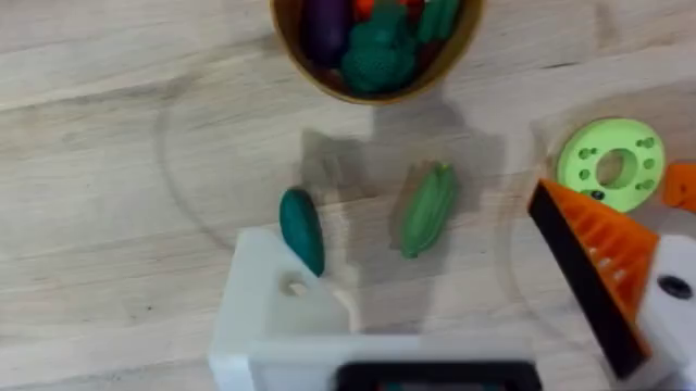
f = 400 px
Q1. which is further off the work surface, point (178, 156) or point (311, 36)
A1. Point (311, 36)

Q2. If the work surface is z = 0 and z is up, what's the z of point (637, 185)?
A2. 1.6 cm

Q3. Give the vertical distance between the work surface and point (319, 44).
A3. 5.4 cm

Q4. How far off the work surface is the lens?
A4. 37.8 cm

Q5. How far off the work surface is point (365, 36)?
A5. 6.9 cm

